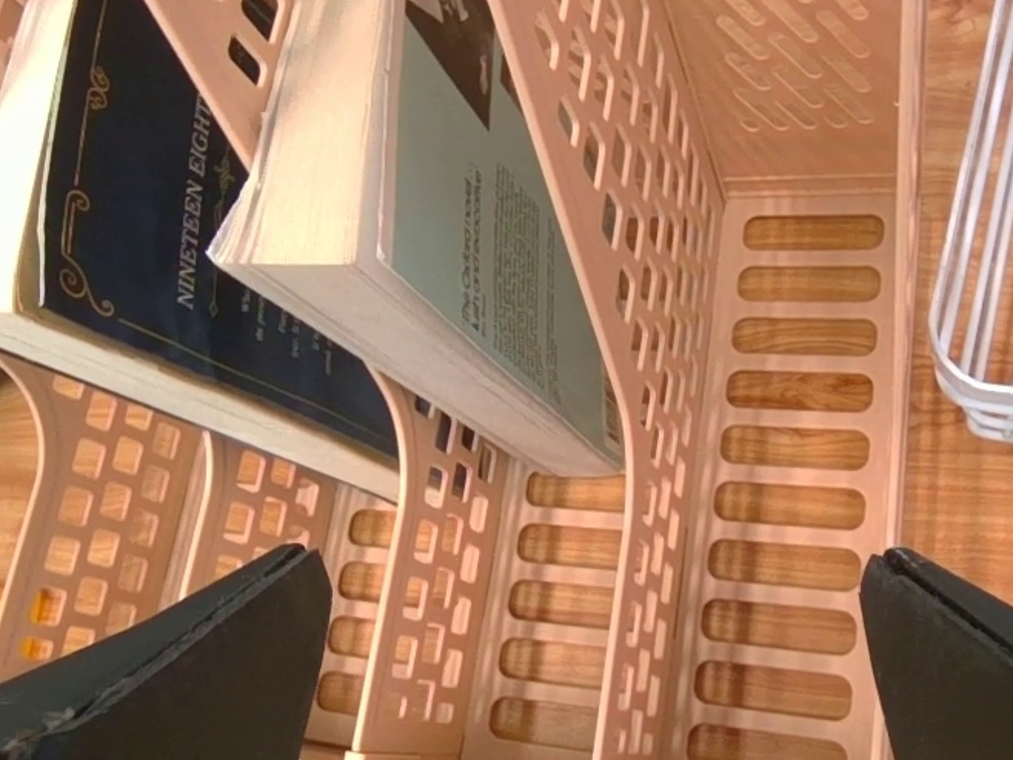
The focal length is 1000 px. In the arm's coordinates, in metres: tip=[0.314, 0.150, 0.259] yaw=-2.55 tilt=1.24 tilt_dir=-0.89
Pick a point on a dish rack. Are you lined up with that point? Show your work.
Dish rack: at (621, 657)
Going straight down, the gripper lands at: (766, 712)
Offset right in the picture ≈ -0.035 m
Offset up in the picture ≈ 0.012 m
Picture right, in the arm's axes = (cos(yaw), sin(yaw)) = (cos(-2.55), sin(-2.55)) = (-0.830, -0.558)
Picture up, in the arm's axes = (-sin(yaw), cos(yaw)) = (0.558, -0.830)
Move = offset right × picture right + offset up × picture up = -0.035 × (-0.830, -0.558) + 0.012 × (0.558, -0.830) = (0.036, 0.010) m
Target = tip + move = (0.314, 0.150) + (0.036, 0.010) = (0.350, 0.160) m
Length of the move = √(0.036² + 0.010²) = 0.037 m
Lined up (within 0.02 m)? 0.037 ≥ 0.02, so no
